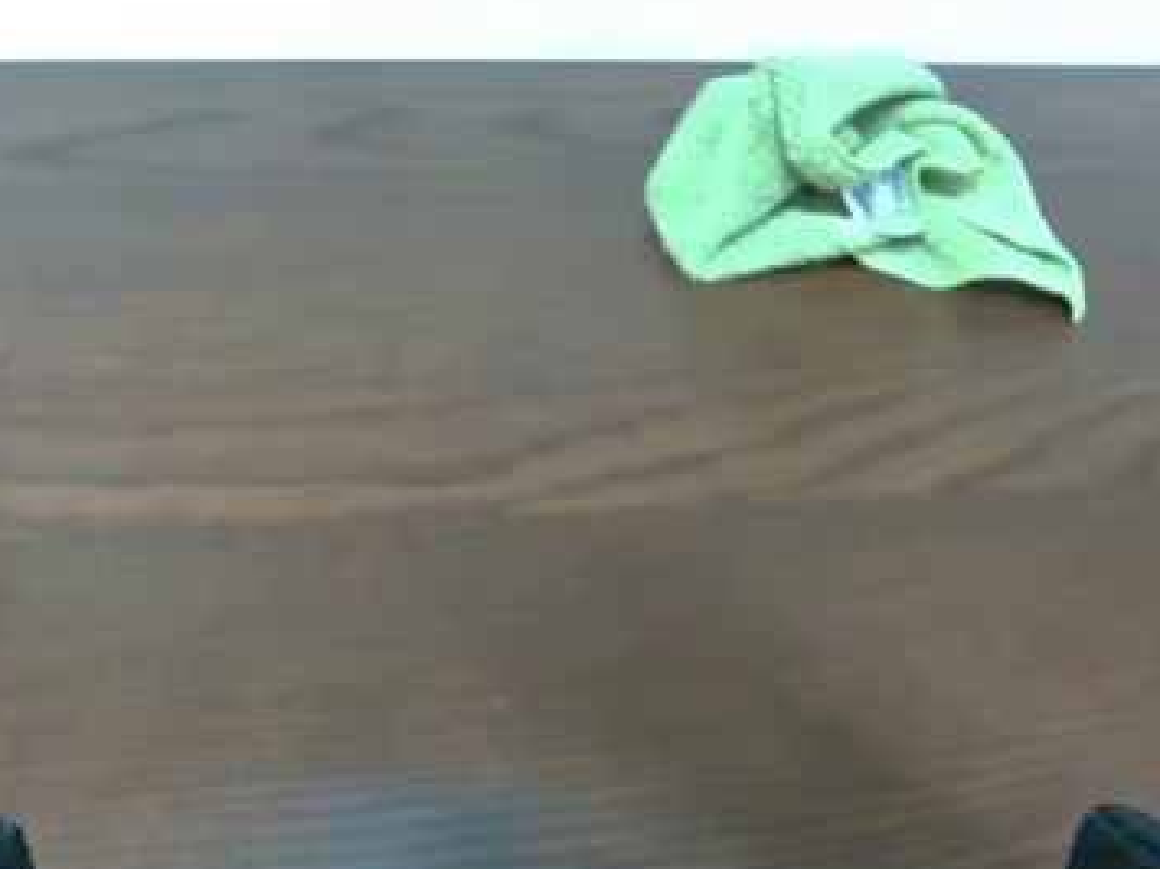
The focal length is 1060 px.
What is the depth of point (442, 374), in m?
0.38
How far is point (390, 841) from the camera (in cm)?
24.8
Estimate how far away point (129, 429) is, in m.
0.34
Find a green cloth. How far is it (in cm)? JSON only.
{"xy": [818, 125], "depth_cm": 39.1}
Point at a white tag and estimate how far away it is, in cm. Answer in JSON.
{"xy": [883, 197], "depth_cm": 41.2}
